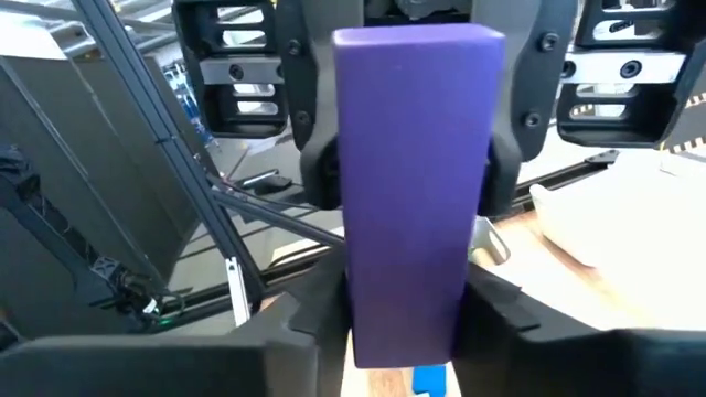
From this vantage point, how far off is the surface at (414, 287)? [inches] Somewhere near 3.2 inches.
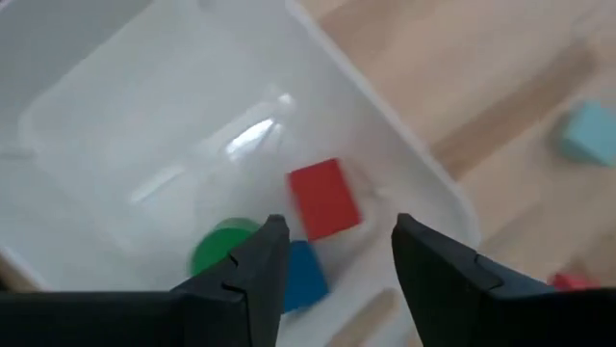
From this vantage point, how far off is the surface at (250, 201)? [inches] Somewhere near 7.2 inches.
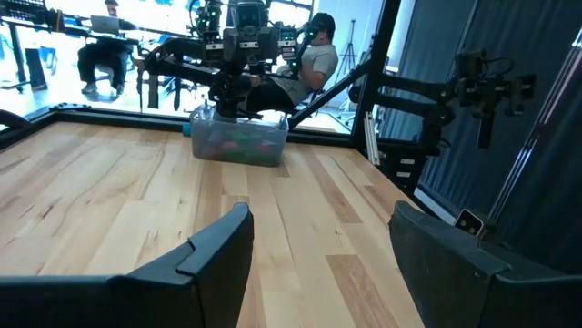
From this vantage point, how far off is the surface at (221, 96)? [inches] Somewhere near 24.6 inches.
